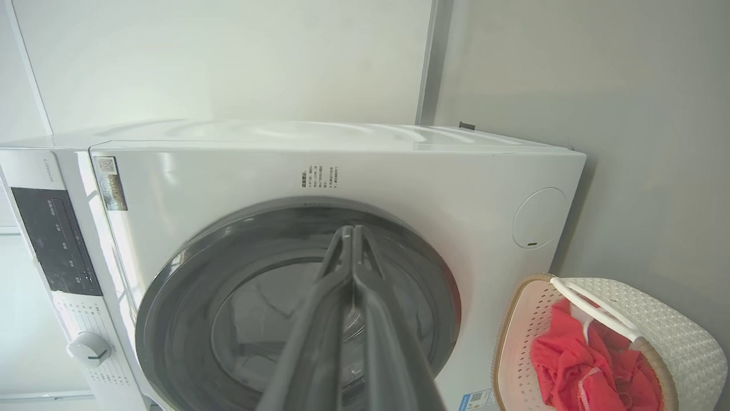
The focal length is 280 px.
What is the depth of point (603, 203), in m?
0.440
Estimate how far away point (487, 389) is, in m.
0.618
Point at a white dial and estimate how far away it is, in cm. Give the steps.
Pixel: (89, 349)
Endpoints: (77, 337), (102, 362)
Apparent size = √((102 − 77)² + (362 − 337)²) = 35 px
Real size ≈ 5.5 cm
Distance = focal length × real size ÷ apparent size = 280 × 5.5 ÷ 35 = 44.0 cm
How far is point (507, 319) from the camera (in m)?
0.468
